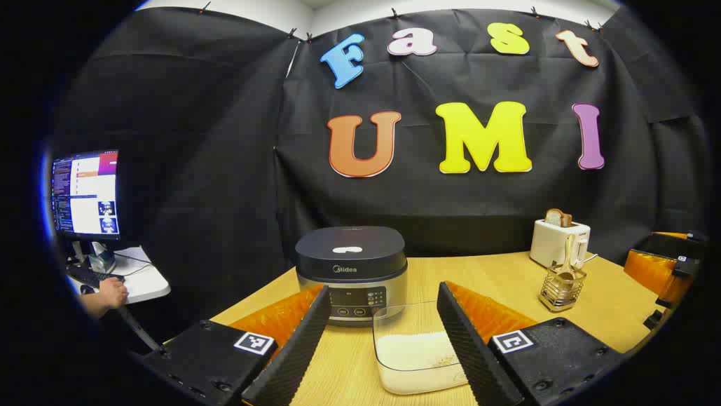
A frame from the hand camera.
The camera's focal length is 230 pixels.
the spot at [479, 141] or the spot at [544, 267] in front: the spot at [544, 267]
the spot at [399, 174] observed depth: 77.1 cm
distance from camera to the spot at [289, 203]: 94.8 cm
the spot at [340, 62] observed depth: 85.3 cm
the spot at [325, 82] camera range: 89.6 cm
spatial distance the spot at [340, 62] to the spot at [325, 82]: 13.4 cm
